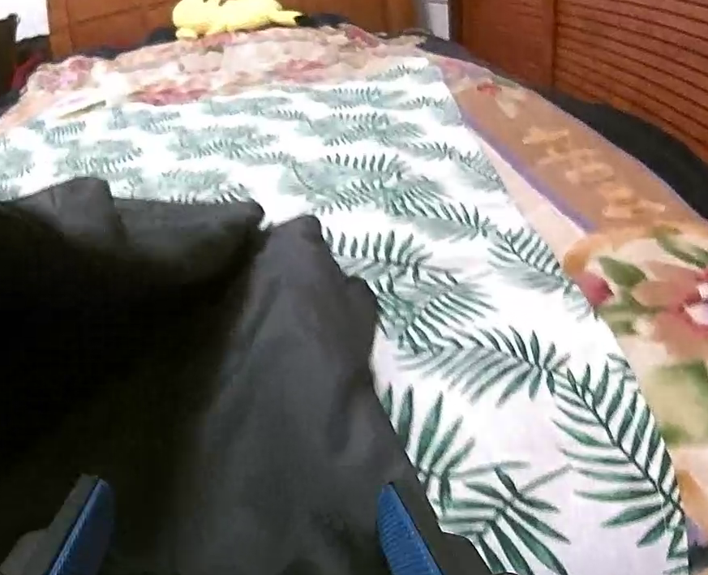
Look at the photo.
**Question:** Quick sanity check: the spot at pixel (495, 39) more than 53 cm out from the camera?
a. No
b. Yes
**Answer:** b. Yes

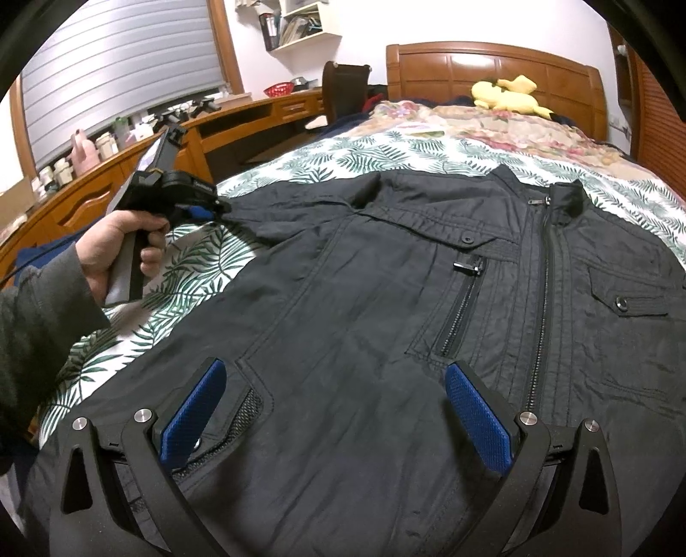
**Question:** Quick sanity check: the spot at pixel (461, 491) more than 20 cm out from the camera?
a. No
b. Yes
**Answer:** a. No

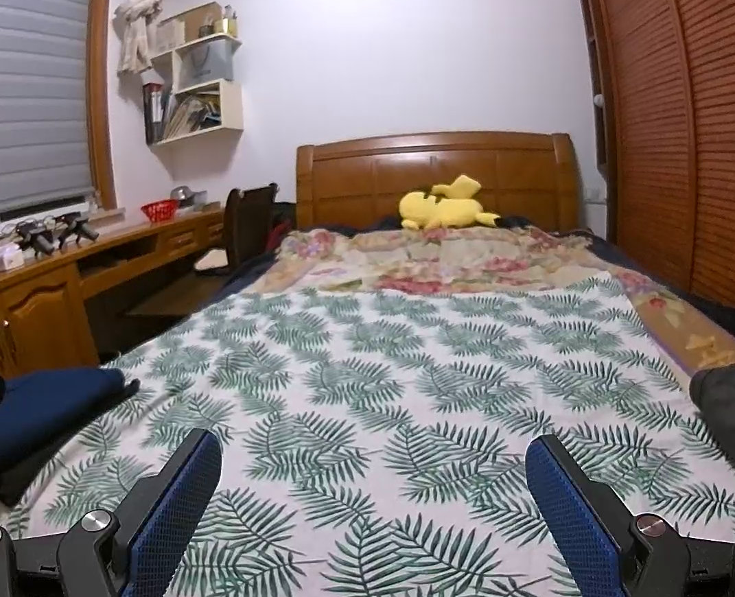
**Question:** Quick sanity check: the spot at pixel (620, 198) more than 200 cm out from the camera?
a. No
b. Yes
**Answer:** a. No

